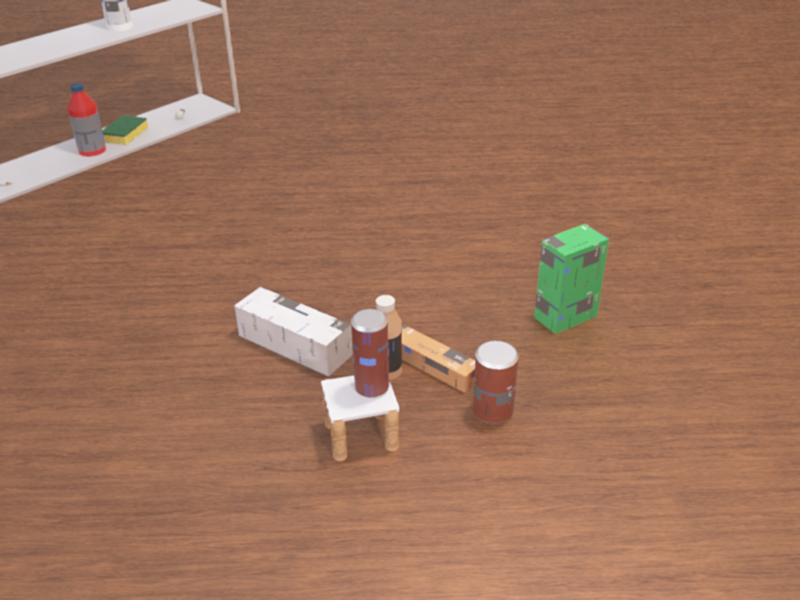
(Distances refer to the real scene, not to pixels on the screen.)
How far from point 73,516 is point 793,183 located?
1.700m

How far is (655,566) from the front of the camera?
1134mm

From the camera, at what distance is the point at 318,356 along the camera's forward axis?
4.732ft

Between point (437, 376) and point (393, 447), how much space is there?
7.24 inches

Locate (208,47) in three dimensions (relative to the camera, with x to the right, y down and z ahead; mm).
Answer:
(-633, -834, 2802)

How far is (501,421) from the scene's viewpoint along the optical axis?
4.437 ft

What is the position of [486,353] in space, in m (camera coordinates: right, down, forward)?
(0.133, 0.083, 1.309)

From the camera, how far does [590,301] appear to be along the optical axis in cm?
154.9

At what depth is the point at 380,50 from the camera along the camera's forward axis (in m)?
2.760

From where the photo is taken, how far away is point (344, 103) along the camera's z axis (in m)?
2.411

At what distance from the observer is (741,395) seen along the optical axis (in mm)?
1404

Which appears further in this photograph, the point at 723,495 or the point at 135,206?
the point at 135,206

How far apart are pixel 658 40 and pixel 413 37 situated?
2.662ft

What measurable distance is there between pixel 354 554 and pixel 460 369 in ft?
1.246

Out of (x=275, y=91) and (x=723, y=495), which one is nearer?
(x=723, y=495)

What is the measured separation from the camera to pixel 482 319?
5.188ft

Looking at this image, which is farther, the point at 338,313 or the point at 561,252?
the point at 338,313
